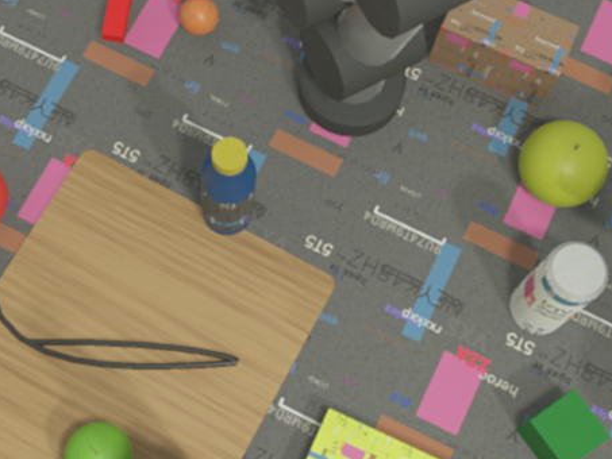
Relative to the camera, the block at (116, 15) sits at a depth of 115.1 cm.
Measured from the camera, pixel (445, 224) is 112.6 cm away.
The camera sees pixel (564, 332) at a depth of 110.2 cm.
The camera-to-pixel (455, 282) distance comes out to 110.9 cm.
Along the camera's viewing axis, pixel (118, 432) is 99.4 cm out.
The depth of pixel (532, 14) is 112.2 cm.
